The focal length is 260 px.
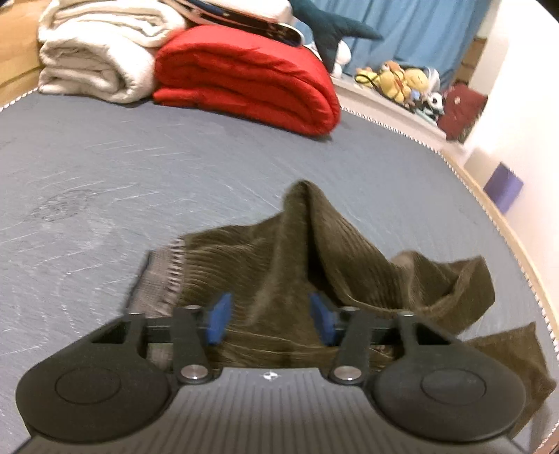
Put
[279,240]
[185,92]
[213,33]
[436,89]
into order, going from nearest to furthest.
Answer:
[279,240]
[213,33]
[185,92]
[436,89]

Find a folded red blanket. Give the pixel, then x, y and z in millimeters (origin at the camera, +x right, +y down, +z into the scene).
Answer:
(245, 76), at (-78, -443, 632)

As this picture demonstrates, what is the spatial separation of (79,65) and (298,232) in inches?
36.06

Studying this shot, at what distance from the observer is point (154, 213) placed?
1.258ft

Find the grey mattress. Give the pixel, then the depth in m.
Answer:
(140, 167), 0.457 m

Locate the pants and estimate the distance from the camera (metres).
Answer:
(297, 244), 0.318 metres

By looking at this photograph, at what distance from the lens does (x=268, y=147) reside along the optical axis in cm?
65.6

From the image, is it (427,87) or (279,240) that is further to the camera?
(427,87)

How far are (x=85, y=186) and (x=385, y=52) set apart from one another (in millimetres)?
1989

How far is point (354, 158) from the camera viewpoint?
77.6 cm

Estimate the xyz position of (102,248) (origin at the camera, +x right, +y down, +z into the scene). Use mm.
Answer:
(-238, 19, 308)

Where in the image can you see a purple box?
(502, 187)

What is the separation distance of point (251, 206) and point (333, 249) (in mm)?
211

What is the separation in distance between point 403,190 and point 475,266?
414 millimetres

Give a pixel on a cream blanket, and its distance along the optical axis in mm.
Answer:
(94,59), 542 mm

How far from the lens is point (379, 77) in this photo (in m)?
1.249

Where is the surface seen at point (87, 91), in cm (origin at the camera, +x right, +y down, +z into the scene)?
(-63.9, -49.3, 62.6)

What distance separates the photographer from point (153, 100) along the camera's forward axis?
0.717m

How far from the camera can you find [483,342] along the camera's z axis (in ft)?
0.956

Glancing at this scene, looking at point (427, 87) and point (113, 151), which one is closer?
point (113, 151)

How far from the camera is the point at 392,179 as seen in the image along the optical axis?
0.753 meters

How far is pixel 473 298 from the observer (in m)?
0.332
